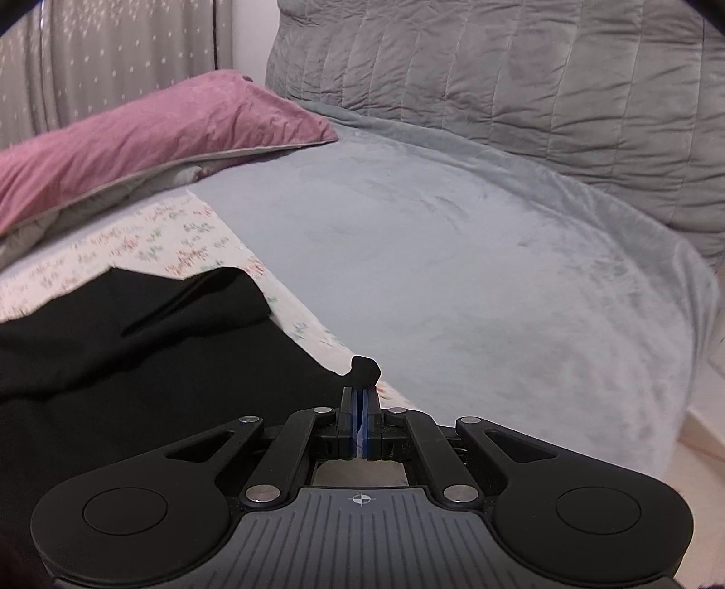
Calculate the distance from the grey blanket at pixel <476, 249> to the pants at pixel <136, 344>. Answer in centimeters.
38.3 centimeters
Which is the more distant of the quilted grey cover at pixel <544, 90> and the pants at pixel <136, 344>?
the quilted grey cover
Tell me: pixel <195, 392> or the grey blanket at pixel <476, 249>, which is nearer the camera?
pixel <195, 392>
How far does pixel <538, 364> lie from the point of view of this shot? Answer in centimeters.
25.9 centimeters
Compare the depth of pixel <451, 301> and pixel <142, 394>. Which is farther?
pixel <451, 301>
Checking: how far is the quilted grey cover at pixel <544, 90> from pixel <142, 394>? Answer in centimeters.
74.5 centimeters
